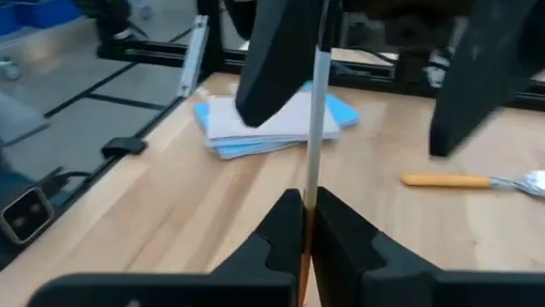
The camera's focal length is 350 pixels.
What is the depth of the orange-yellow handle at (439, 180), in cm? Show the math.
True size ≈ 9.8 cm
Edges: (402, 179), (489, 182)
Apparent size = √((489 − 402)² + (182 − 179)²) = 87 px
Distance from the camera = focal length × true size / apparent size = 350 × 9.8 / 87 = 39.4 cm
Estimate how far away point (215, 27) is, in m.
0.63
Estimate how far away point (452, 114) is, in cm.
7.7
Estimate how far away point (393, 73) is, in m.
0.58
